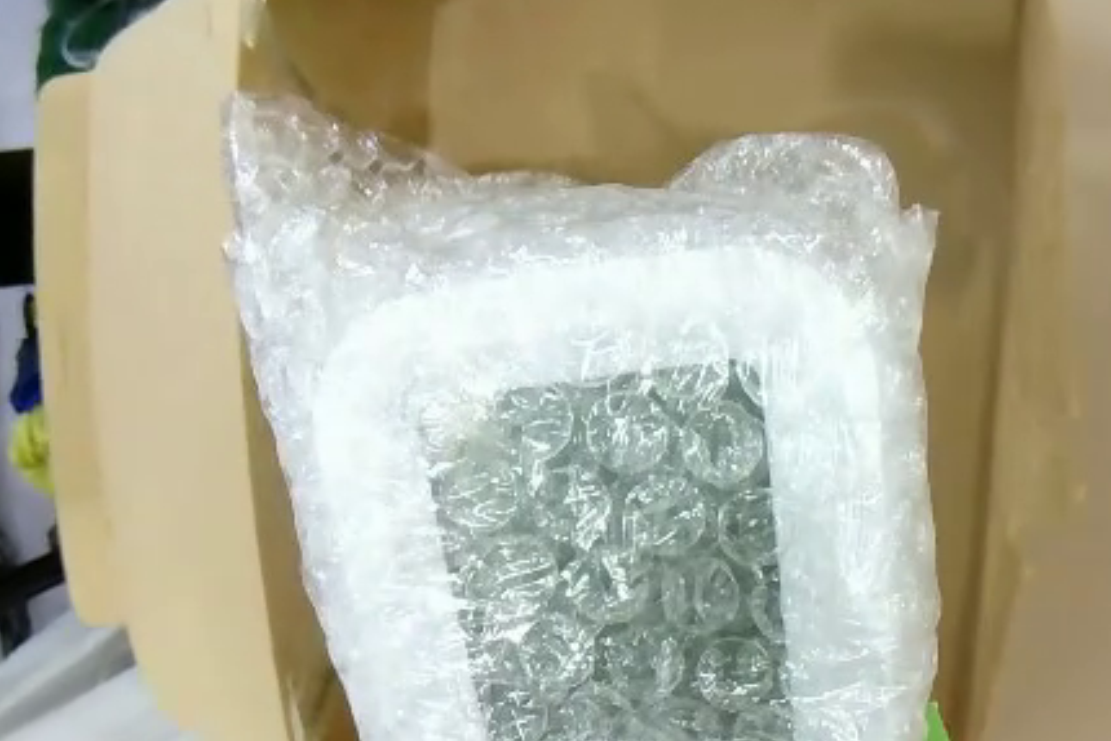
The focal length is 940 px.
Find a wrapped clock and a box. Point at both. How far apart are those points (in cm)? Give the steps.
Wrapped clock: pixel (629, 639), depth ≈ 10.7 cm
Box: pixel (603, 19), depth ≈ 24.9 cm
Gap in the image plane ≈ 15.7 cm
Depth gap = 24.9 - 10.7 = 14.2 cm
Total distance = √(gap in the image plane² + depth gap²) = √(15.7² + 14.2²) = 21.2 cm
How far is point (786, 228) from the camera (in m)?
0.10
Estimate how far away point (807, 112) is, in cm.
23.9
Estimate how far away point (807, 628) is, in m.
0.11
